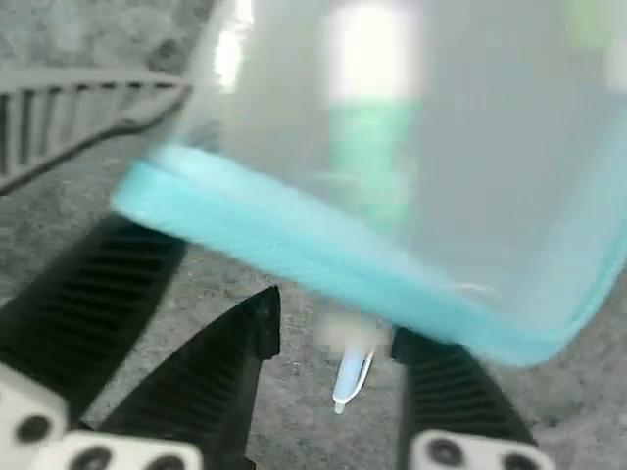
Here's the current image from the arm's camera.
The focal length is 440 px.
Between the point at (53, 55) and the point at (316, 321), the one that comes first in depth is the point at (53, 55).
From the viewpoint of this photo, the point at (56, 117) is eight centimetres away.
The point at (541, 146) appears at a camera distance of eighteen centimetres.
